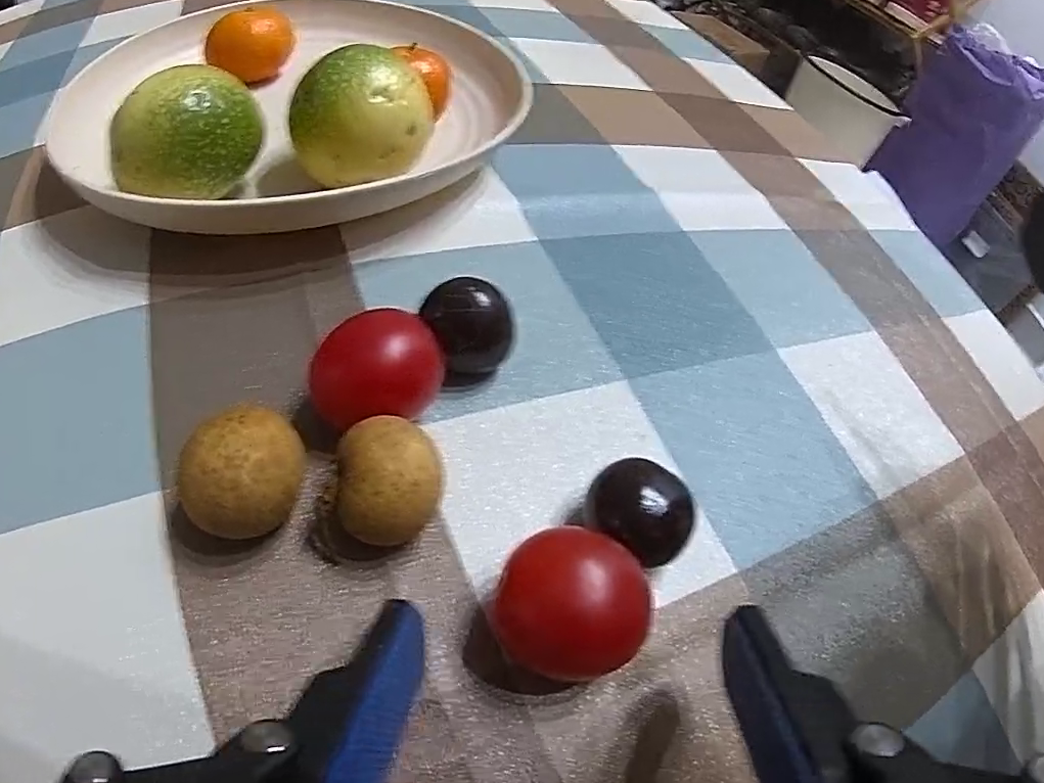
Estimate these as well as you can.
Q: Versus the white plate at (489, 99), is the large green speckled fruit at (188, 131) further right or further left in the image?
(A) right
(B) left
A: B
Q: Relative to the red tomato at (575, 597), is the large green speckled fruit at (188, 131) on the left or the right in the image?
(A) right
(B) left
A: B
Q: Looking at the gripper camera image, is the red tomato at (575, 597) narrower than 20 mm?
(A) Yes
(B) No
A: B
Q: Tell me: is the red tomato at (575, 597) closer to or farther from the camera than the white plate at (489, 99)?
(A) farther
(B) closer
A: B
Q: From where the camera sits, is the large green speckled fruit at (188, 131) farther or closer than the white plate at (489, 99)?
(A) farther
(B) closer
A: B
Q: To get to the red tomato at (575, 597), does the large green speckled fruit at (188, 131) need to travel up or down in the frame?
(A) down
(B) up
A: A
